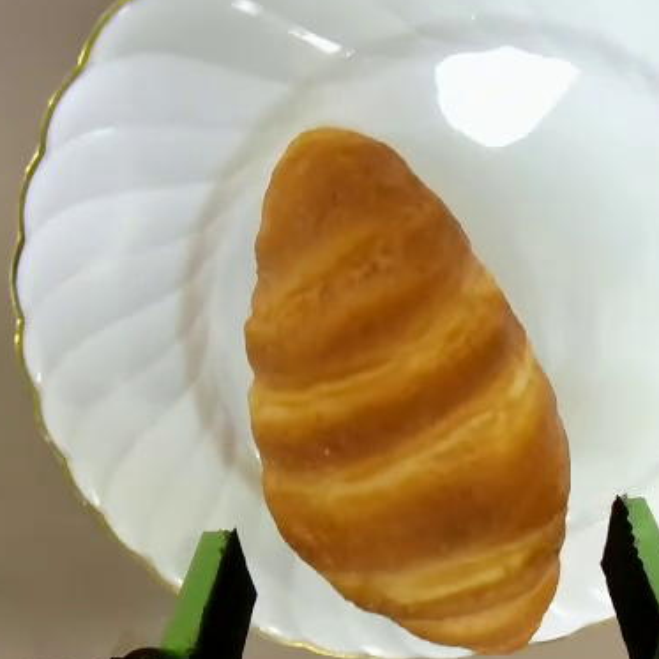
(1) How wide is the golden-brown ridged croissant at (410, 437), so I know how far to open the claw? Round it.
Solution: roughly 6 centimeters
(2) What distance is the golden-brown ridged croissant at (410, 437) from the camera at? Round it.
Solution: roughly 12 centimeters
